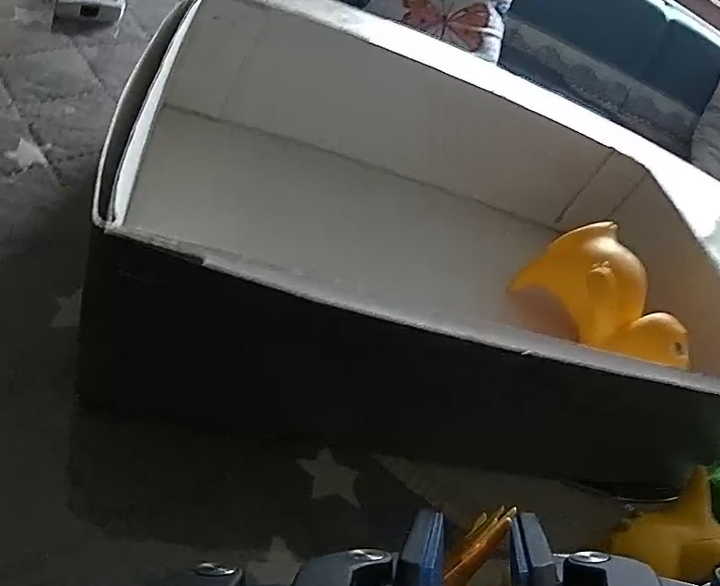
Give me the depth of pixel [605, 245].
Approx. 30.9 centimetres
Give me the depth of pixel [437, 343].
Approx. 19.0 centimetres
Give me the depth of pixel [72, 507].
Approx. 18.1 centimetres
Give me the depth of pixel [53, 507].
Approx. 17.9 centimetres
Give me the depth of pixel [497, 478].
Approx. 25.0 centimetres
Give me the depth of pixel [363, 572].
Approx. 10.0 centimetres
